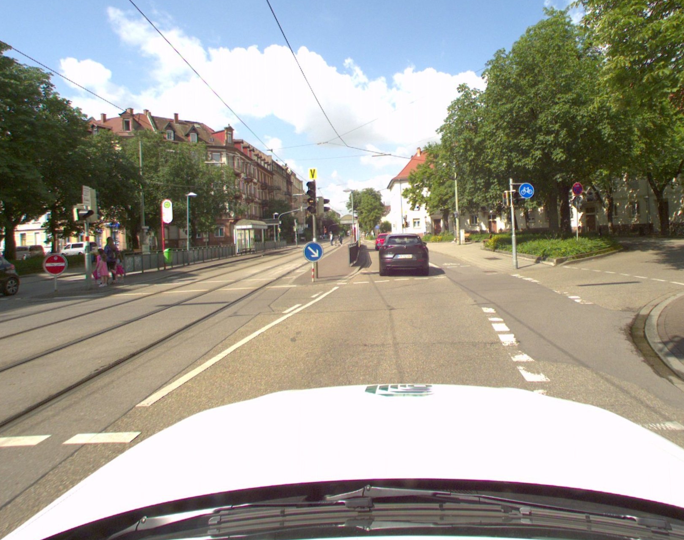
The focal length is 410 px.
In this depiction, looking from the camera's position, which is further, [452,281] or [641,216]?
[641,216]

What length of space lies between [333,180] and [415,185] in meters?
55.2

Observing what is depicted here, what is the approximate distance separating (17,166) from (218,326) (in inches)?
881

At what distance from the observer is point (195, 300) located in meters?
10.9

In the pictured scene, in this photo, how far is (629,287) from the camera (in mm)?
8934

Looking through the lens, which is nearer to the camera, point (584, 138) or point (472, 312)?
point (472, 312)

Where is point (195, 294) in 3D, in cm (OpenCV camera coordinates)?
(-397, 64, 1215)

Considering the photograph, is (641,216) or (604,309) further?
(641,216)

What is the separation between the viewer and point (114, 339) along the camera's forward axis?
712cm

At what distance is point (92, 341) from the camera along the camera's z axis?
6.97 metres

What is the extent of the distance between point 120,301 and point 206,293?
214 cm

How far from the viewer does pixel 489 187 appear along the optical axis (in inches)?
886

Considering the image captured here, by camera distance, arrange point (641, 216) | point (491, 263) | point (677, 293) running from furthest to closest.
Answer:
point (641, 216)
point (491, 263)
point (677, 293)

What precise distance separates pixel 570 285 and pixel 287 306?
274 inches

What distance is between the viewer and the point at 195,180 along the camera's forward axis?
4915cm

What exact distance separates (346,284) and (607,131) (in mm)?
12989

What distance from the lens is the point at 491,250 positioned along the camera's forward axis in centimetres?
2396

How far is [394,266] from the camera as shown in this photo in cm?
1379

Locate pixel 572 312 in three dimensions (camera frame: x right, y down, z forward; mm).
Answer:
(4072, 760, 6891)

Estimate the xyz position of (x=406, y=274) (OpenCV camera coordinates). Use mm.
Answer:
(2463, 137, 15131)

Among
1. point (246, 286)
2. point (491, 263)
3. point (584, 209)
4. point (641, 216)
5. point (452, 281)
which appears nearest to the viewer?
point (452, 281)

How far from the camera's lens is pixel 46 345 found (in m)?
7.03

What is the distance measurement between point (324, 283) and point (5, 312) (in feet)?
25.3
